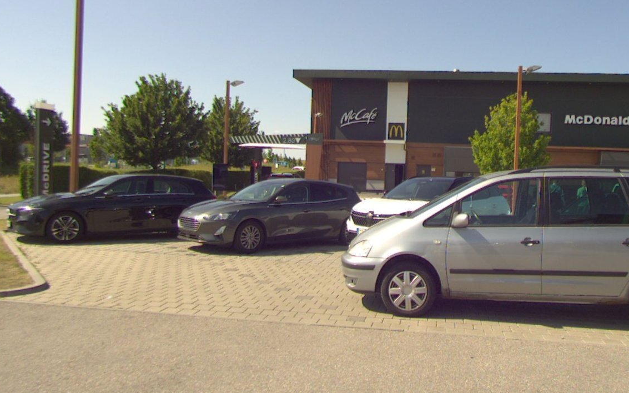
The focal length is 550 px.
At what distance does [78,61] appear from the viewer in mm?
14021

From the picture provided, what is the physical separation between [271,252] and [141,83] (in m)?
23.1

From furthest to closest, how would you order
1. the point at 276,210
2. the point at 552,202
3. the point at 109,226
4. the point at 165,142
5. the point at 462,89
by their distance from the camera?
the point at 462,89 > the point at 165,142 > the point at 109,226 > the point at 276,210 > the point at 552,202

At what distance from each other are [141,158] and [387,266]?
26.2 m

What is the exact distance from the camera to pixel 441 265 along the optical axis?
6157 millimetres

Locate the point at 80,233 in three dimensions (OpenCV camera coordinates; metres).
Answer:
(-4.75, 0.72, 11.84)

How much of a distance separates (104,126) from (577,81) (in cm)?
3271

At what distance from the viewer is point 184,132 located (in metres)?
30.3

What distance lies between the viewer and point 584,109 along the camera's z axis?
4020cm

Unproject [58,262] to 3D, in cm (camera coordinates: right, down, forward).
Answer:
(-414, 104, 946)

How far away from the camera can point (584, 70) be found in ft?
127

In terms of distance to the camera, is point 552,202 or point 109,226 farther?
point 109,226

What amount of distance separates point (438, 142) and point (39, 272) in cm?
3742

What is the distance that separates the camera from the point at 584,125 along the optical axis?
132 ft

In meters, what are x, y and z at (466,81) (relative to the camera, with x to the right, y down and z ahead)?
(11.94, -8.63, 42.11)

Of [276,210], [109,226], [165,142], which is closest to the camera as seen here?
[276,210]

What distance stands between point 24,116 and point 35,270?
202 ft

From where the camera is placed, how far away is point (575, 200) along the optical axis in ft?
19.3

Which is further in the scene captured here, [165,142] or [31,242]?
[165,142]

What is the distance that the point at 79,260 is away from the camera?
31.9ft

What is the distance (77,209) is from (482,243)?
343 inches

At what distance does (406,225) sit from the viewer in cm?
631

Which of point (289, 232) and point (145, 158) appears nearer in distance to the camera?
point (289, 232)
